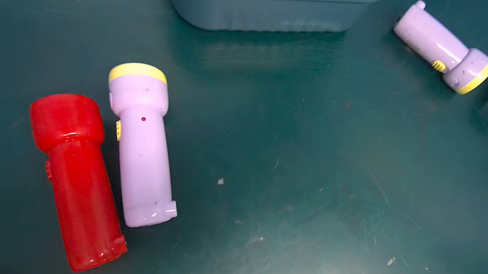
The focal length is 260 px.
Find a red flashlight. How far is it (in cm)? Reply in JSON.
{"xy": [65, 115], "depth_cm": 18.7}
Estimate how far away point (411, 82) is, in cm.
32.6
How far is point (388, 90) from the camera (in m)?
0.315
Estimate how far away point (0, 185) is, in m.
0.203
